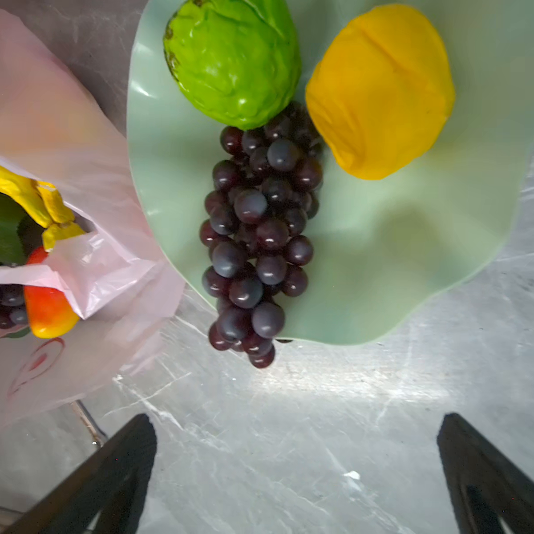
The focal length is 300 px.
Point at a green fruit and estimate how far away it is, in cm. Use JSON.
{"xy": [229, 41], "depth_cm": 14.0}
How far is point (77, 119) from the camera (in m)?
0.214
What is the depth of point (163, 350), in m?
0.292
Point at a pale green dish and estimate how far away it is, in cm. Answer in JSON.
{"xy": [422, 256], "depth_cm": 17.0}
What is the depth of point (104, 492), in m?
0.070
